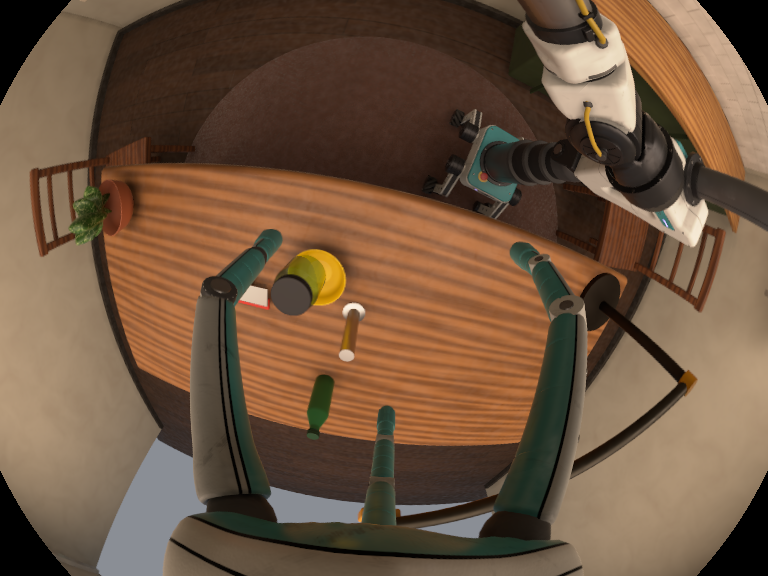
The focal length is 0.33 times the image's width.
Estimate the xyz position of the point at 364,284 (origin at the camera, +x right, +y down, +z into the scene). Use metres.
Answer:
(-0.049, -0.009, 0.640)

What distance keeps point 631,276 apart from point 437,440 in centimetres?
225.3

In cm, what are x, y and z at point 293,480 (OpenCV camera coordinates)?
(-134.4, 285.9, 288.9)

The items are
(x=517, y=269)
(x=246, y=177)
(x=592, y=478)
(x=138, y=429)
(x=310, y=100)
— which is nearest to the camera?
(x=246, y=177)

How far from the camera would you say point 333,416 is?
0.866 metres

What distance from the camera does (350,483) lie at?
284.5cm

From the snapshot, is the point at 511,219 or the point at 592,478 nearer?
the point at 511,219

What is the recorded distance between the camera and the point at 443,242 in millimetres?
596

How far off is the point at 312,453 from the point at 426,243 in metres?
2.899

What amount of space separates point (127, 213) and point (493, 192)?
133.6 centimetres

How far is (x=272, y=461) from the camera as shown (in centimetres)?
262.7

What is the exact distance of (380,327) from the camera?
27.35 inches

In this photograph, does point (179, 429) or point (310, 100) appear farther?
point (179, 429)

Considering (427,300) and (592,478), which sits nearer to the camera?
(427,300)

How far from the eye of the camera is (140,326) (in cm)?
70.6

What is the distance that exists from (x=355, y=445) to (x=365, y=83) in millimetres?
3051

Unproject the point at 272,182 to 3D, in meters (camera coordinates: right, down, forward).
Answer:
(-0.261, -0.247, 0.527)

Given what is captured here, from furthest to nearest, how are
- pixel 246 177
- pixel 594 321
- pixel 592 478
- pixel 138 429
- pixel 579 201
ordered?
pixel 138 429, pixel 592 478, pixel 579 201, pixel 594 321, pixel 246 177

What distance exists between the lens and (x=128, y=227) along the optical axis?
539mm

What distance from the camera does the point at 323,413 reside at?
25.11 inches

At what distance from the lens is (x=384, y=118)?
1153mm

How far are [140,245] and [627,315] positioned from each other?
11.268 feet

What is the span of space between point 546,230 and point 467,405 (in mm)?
1236
